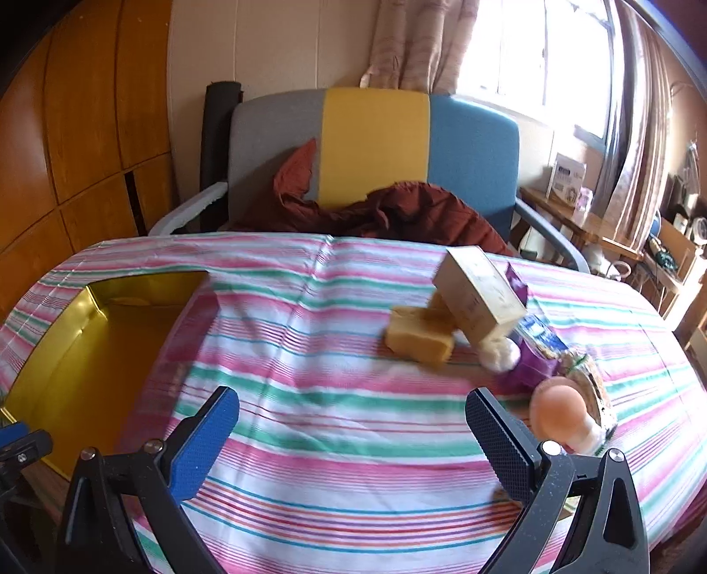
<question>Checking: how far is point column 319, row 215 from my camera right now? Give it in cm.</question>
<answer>It's about 67.3 cm away.</answer>
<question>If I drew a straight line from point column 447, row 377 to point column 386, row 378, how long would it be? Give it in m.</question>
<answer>I get 0.063 m.</answer>
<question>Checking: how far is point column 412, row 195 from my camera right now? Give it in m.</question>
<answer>Estimated at 0.577 m.</answer>
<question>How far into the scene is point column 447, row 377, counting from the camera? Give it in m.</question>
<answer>Maybe 0.252 m.</answer>
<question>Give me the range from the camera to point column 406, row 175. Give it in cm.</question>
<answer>The depth is 85.5 cm.</answer>
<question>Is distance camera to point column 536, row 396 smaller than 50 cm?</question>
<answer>Yes.</answer>
